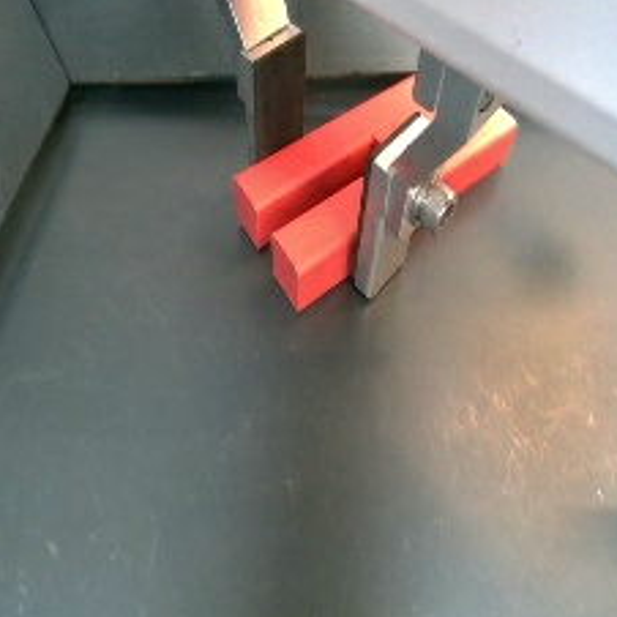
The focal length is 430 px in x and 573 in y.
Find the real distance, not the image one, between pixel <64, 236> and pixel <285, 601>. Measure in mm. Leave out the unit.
121
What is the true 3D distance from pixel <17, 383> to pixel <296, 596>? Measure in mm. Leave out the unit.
92
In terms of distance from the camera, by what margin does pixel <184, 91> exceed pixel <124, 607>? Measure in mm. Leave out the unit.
99
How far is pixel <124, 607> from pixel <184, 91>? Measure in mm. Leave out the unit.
161
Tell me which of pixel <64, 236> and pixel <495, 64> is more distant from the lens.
pixel <64, 236>
